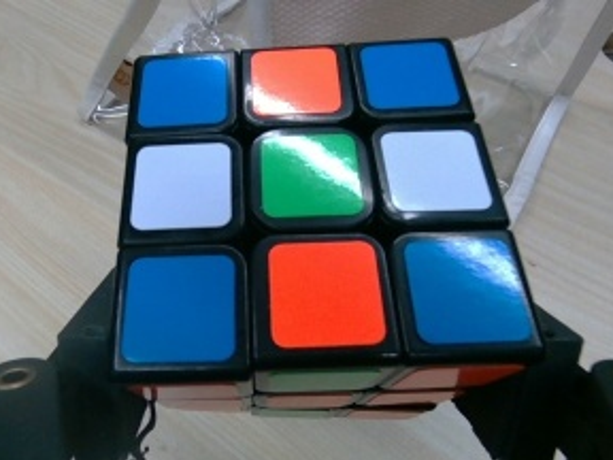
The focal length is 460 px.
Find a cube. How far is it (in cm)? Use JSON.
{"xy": [324, 201], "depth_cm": 7.3}
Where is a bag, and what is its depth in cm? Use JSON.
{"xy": [539, 64], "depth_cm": 31.8}
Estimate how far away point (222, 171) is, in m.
0.075
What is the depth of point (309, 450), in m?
0.189
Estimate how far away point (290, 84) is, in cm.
8.3
